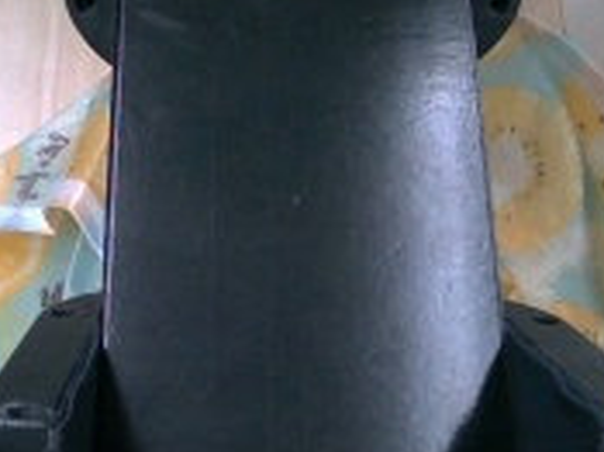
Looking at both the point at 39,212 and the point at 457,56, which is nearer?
the point at 457,56

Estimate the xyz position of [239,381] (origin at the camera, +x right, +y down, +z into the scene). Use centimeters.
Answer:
(-0.7, 1.8, 8.5)

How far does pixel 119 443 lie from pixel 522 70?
167 mm

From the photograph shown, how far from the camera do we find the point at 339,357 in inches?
3.45

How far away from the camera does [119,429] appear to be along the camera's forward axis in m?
0.08

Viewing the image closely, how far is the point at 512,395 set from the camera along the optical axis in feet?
0.29

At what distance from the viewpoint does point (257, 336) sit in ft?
0.29

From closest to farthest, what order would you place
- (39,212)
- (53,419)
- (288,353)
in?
(53,419)
(288,353)
(39,212)

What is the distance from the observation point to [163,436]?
82 millimetres

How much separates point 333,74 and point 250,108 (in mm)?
12

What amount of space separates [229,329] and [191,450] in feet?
0.05

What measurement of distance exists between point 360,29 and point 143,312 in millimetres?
48

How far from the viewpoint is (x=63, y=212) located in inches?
7.40

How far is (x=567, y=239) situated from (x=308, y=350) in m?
0.14

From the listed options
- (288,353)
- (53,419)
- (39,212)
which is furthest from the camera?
(39,212)

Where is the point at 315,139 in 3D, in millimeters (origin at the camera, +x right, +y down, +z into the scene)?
(1, -11, 97)

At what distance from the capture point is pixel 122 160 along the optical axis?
0.09 m

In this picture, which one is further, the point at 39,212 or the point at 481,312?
the point at 39,212

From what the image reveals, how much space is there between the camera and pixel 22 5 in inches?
9.55

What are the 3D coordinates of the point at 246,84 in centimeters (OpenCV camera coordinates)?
(-0.7, -1.8, 9.9)

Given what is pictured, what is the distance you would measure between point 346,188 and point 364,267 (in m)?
0.01

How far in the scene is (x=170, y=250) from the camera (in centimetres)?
9.0

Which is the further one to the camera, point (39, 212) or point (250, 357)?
point (39, 212)
